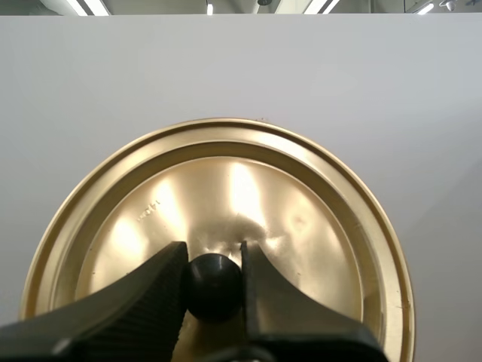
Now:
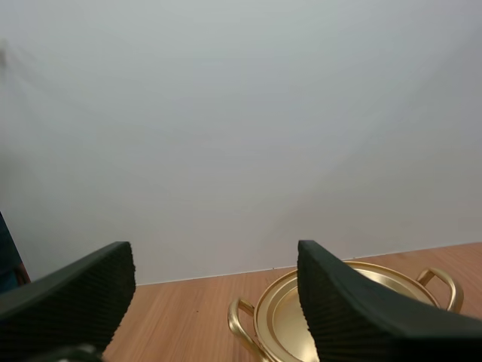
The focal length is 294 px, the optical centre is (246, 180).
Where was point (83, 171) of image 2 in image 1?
out of view
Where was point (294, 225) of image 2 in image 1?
out of view
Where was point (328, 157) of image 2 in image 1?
out of view
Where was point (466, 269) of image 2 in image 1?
out of view
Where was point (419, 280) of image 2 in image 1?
out of view
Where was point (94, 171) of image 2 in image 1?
out of view
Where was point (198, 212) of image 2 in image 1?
out of view
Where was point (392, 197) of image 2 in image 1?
out of view
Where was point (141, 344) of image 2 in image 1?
out of view
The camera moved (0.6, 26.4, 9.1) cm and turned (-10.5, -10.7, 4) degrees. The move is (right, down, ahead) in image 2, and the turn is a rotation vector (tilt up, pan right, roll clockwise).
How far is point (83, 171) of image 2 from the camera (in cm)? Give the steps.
In image 1: out of view, so can't triangulate
Estimated depth: about 48.5 cm
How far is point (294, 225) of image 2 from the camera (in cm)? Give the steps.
In image 1: out of view, so can't triangulate
Estimated depth: about 49.1 cm
